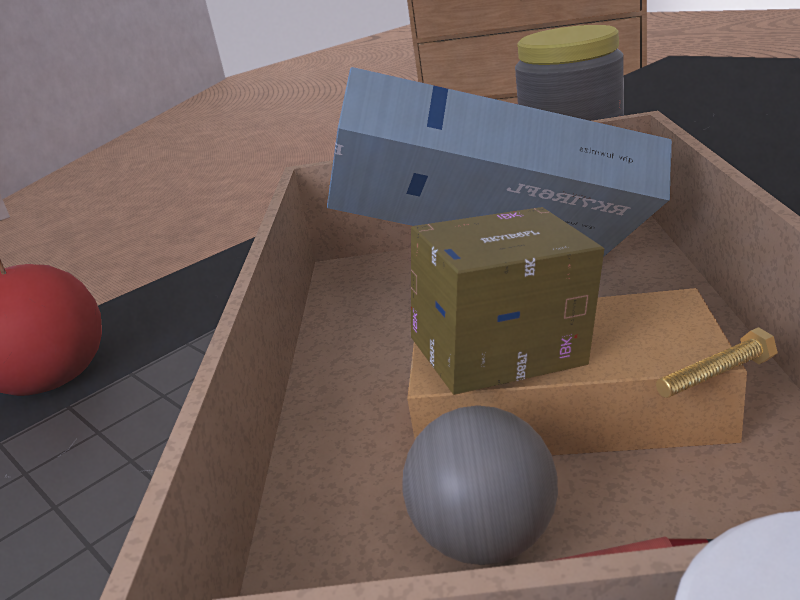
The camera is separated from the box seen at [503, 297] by 27.8cm.
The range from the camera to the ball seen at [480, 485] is 24.4cm.
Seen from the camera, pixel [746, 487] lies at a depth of 28.7cm.
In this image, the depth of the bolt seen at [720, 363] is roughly 28.5cm.
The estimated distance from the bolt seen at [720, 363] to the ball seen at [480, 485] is 11.3cm.
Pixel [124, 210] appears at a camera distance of 275.7cm.
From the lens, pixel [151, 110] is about 423.1cm away.
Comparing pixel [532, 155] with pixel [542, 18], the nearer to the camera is pixel [532, 155].
